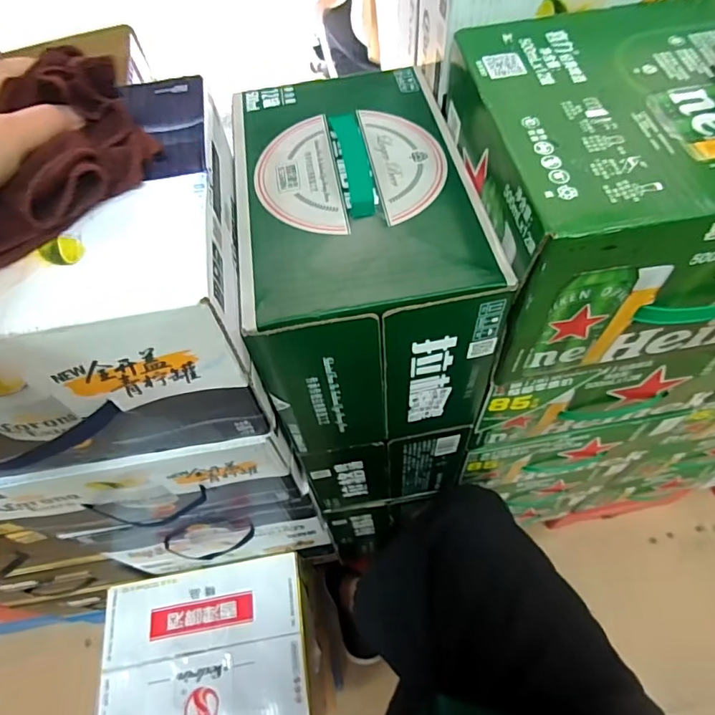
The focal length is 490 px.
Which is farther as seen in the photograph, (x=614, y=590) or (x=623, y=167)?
(x=614, y=590)

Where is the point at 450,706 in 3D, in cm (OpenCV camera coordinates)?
(9.0, 33.8, 47.7)

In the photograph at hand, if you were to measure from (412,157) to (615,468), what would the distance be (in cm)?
60.9

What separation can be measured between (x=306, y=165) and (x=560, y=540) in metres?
1.135

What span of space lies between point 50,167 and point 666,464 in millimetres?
915

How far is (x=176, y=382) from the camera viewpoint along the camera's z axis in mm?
299

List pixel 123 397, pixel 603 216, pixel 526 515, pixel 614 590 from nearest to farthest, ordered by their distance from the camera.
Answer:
pixel 603 216 < pixel 123 397 < pixel 526 515 < pixel 614 590

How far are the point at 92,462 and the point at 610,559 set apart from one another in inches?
46.04

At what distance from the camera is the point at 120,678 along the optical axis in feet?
2.265

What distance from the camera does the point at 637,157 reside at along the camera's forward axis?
282 millimetres

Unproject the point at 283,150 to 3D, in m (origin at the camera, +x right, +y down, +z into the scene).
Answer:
(-0.058, -0.163, 0.388)

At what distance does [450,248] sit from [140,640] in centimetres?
72.6

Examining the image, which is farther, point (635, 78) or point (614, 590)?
point (614, 590)

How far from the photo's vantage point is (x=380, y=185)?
0.358 meters

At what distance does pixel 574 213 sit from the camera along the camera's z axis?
0.263 meters

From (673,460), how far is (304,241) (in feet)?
2.480

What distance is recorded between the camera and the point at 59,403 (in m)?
0.296

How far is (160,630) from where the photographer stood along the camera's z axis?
0.718m

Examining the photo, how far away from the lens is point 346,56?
1.971 metres

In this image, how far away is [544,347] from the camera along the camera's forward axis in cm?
35.5

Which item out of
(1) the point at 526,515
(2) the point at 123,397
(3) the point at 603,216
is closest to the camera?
(3) the point at 603,216

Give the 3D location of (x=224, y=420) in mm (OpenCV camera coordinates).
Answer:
(-96, 46, 356)

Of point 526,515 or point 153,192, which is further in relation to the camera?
point 526,515
